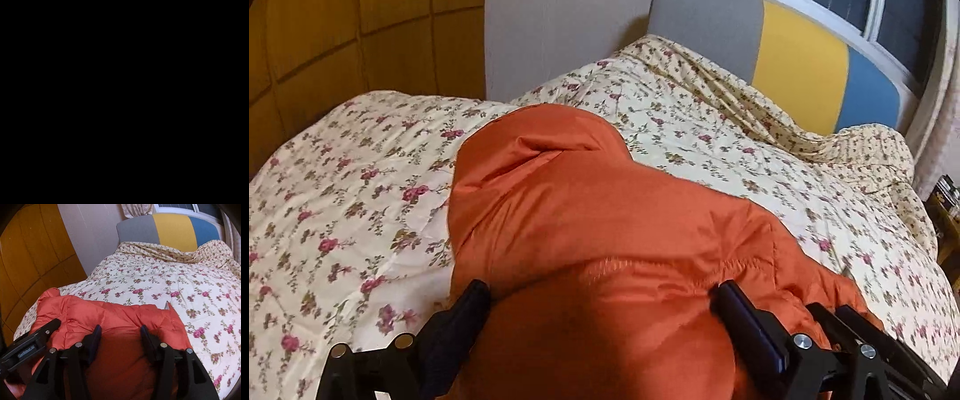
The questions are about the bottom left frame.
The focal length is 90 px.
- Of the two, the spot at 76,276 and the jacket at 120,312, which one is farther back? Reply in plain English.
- Of the two, the spot at 76,276 and the jacket at 120,312, the farther is the spot at 76,276.
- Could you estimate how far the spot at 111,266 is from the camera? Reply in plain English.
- Along the camera's viewing axis, the spot at 111,266 is 627 millimeters out.
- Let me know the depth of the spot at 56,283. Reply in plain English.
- The camera sees the spot at 56,283 at a depth of 1088 millimeters.
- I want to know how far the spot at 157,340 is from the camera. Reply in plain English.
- Looking through the camera, the spot at 157,340 is about 83 millimeters away.
